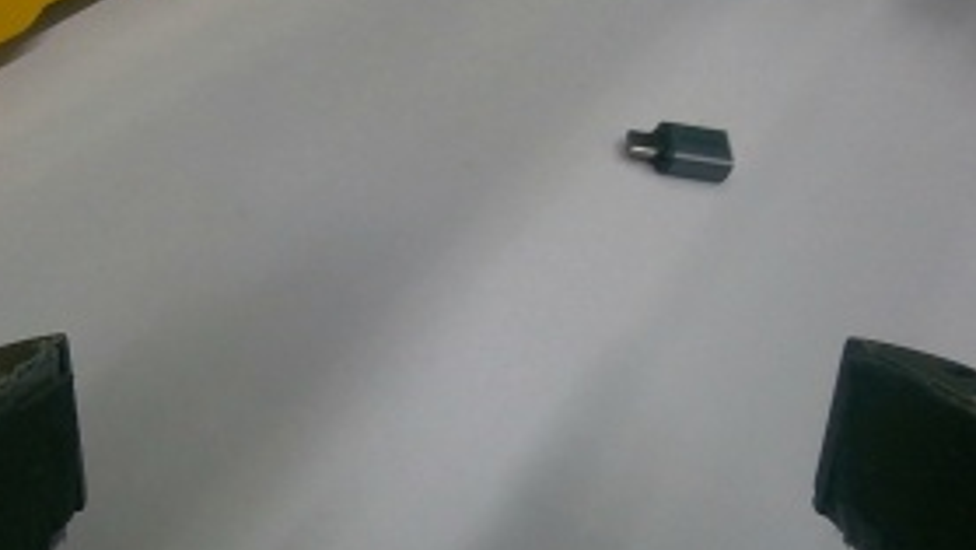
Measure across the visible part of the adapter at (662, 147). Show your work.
Actual size ≈ 2.8 cm
Opposite edges: (624, 141), (731, 159)
Size in the image = √((731 - 624)² + (159 - 141)²) = 109 px
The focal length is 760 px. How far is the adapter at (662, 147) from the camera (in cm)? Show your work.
Depth = focal length · actual size / size in the image = 760 · 2.8 / 109 = 19.5 cm
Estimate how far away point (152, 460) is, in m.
0.145
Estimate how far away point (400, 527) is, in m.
0.143
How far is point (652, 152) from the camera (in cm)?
20.3
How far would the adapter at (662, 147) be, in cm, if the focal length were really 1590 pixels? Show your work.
Depth = focal length · actual size / size in the image = 1590 · 2.8 / 109 = 40.8 cm
